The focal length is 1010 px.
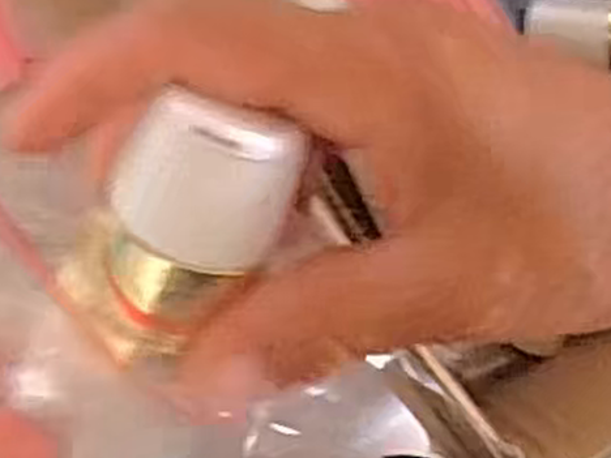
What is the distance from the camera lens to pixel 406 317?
18.8 centimetres

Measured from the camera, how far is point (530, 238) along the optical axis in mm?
180

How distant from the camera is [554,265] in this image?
18.3 cm

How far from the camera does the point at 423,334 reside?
0.19 m

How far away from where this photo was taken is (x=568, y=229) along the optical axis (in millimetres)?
180

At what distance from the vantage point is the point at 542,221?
17.9cm

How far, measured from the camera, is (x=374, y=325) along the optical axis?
0.19 m

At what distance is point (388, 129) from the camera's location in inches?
7.01

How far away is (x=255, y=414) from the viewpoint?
194mm
